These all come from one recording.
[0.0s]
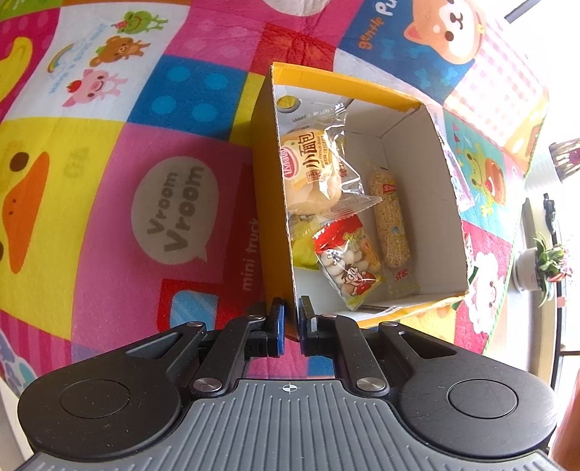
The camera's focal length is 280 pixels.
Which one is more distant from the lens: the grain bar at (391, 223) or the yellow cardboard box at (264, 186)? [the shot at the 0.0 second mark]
The grain bar is the farther one.
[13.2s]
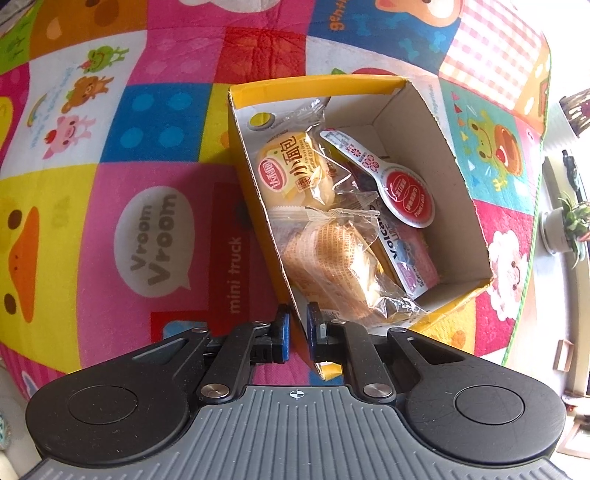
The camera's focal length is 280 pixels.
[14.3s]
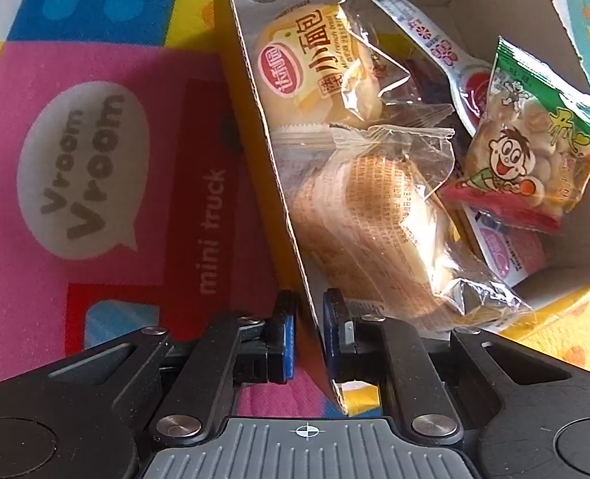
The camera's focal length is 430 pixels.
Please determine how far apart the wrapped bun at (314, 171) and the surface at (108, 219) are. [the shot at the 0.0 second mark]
My estimate is 16.3 cm.
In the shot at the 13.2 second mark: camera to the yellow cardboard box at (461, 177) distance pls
Around 17.9 cm.
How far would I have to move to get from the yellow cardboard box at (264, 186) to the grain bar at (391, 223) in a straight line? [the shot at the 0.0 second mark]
It's about 12.6 cm.
